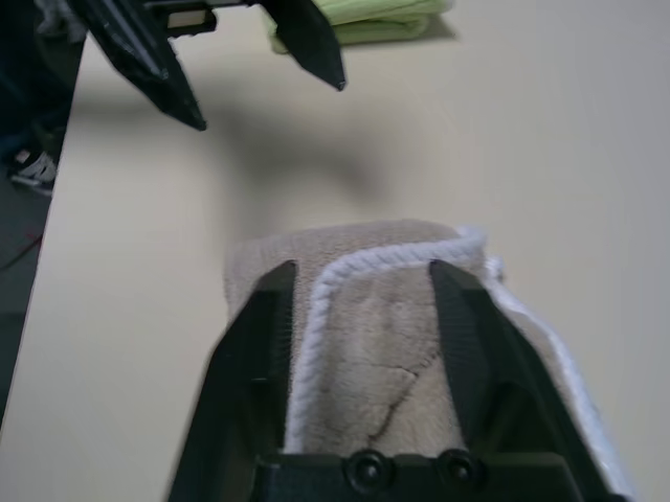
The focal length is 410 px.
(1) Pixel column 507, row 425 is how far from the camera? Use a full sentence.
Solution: From the viewpoint of this photo, pixel column 507, row 425 is 8.5 centimetres away.
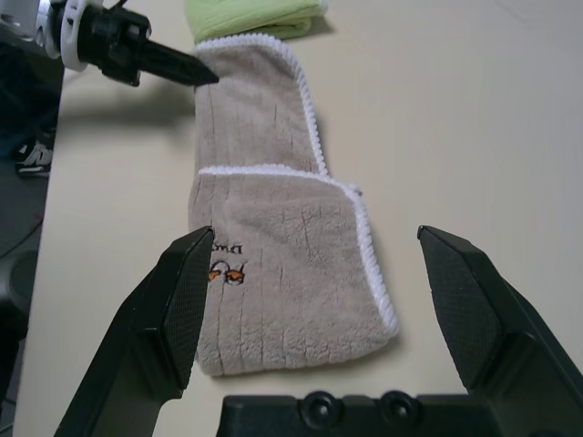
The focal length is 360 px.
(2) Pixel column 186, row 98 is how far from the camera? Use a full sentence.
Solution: From the viewpoint of this photo, pixel column 186, row 98 is 38.2 centimetres away.
